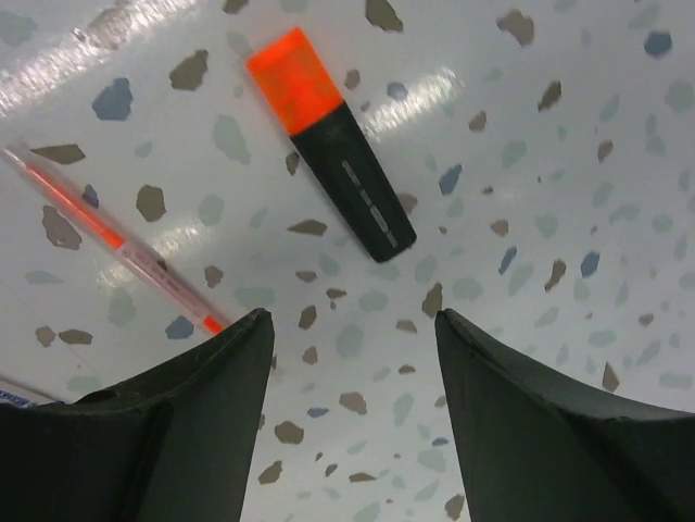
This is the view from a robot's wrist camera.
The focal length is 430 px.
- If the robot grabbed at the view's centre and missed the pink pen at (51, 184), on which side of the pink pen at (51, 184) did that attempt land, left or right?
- right
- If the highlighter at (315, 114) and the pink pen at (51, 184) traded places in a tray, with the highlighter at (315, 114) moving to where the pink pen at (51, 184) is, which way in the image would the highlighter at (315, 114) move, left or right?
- left
